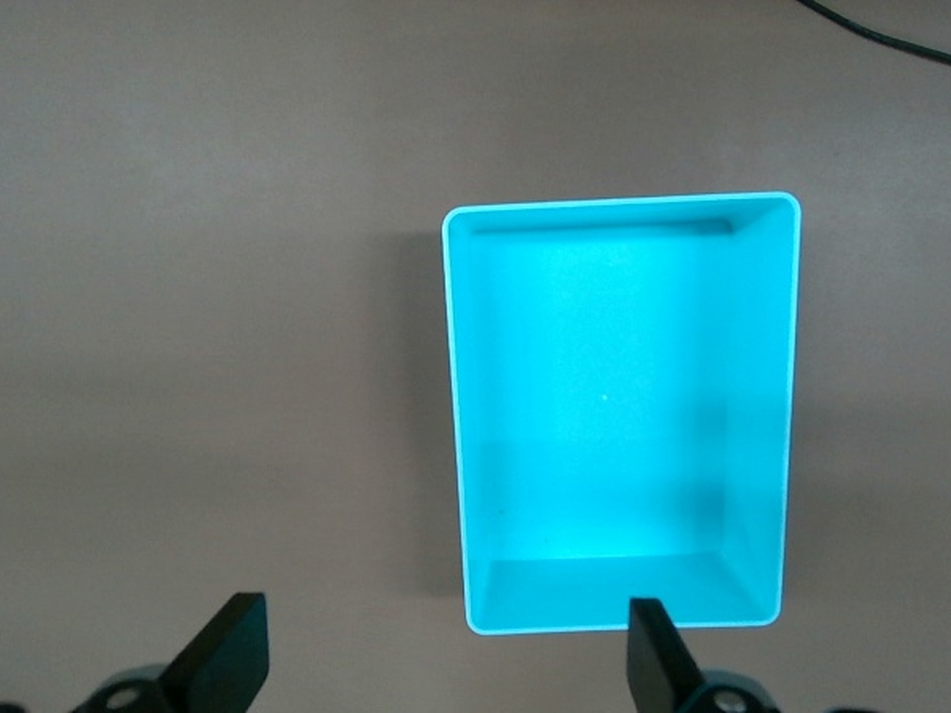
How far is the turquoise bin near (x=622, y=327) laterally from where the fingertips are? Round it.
right: 5in
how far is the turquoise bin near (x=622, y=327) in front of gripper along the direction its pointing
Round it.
approx. 15in
